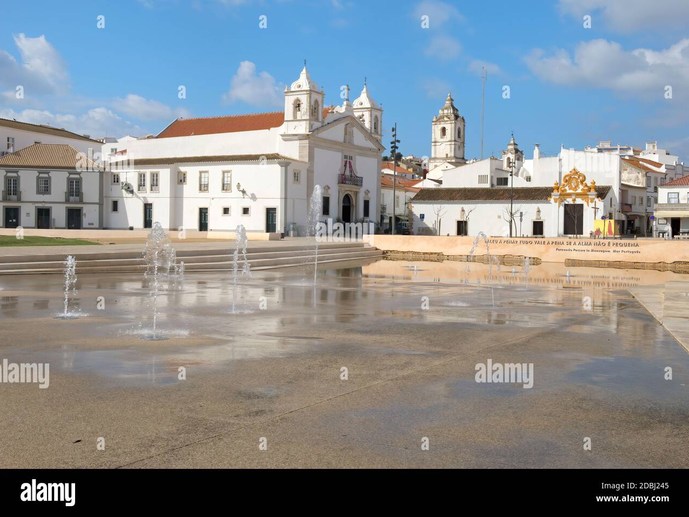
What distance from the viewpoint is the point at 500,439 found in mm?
4918

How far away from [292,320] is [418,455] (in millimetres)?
6335

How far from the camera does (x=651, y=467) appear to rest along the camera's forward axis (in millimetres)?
4402

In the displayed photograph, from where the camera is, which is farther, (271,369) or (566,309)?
(566,309)

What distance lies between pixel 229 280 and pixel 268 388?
12.1 metres

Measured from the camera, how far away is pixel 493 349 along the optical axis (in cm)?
855

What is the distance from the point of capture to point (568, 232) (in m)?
56.5

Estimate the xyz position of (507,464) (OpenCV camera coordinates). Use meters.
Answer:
(1.07, 1.35, 4.41)

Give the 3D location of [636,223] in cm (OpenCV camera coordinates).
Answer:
(2970, -360, 6836)

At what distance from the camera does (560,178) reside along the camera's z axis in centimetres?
6205

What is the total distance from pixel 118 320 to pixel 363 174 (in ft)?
157

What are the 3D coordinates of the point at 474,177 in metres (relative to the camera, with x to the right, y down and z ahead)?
(12.68, -7.92, 65.43)

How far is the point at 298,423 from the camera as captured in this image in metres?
5.24

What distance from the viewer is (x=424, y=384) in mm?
6605

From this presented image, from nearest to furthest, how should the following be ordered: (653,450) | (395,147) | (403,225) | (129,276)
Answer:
(653,450) < (129,276) < (395,147) < (403,225)

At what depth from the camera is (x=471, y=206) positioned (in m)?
59.9

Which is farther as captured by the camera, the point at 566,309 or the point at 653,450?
the point at 566,309

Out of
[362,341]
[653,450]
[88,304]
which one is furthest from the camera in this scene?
[88,304]

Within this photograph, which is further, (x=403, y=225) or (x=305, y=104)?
(x=403, y=225)

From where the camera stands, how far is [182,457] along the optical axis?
4.42 meters

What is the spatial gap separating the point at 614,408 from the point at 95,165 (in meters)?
55.5

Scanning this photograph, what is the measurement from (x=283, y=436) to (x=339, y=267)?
20.4 metres

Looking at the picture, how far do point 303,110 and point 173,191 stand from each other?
1207cm
